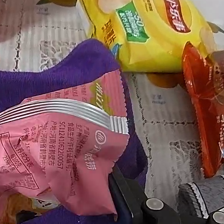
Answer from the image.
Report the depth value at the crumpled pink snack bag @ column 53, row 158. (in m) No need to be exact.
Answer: 0.08 m
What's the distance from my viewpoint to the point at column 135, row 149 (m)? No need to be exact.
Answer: 0.17 m
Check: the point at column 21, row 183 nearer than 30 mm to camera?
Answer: Nope
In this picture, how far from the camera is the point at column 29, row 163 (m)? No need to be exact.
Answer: 0.08 m
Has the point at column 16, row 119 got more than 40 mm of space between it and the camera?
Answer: Yep
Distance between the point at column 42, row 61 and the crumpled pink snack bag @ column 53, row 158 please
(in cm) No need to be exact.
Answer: 17 cm
